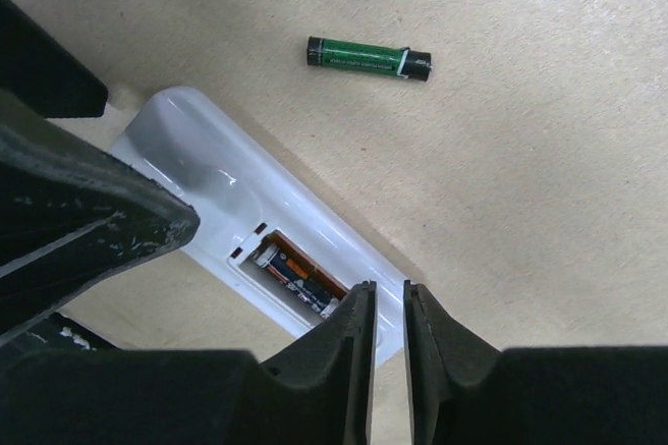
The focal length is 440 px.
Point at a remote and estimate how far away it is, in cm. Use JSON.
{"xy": [211, 181], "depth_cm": 15.4}
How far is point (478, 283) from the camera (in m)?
0.194
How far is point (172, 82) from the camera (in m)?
0.159
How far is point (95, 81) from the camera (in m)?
0.142
